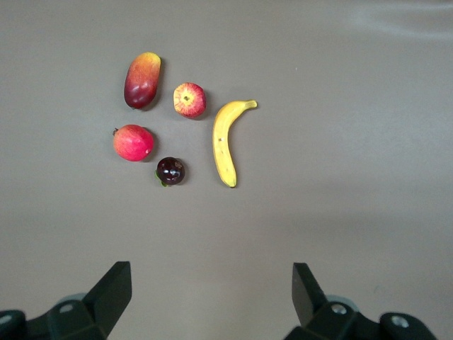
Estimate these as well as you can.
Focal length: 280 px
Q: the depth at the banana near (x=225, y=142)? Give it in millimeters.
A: Depth: 579 mm.
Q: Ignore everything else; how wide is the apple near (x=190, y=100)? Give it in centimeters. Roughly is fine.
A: That'd be about 6 cm.
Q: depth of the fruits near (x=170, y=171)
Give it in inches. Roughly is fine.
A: That's 23 in.
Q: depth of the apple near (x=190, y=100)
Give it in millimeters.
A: Maybe 547 mm.
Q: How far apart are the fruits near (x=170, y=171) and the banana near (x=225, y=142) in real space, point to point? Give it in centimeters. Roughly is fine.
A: It's about 13 cm.
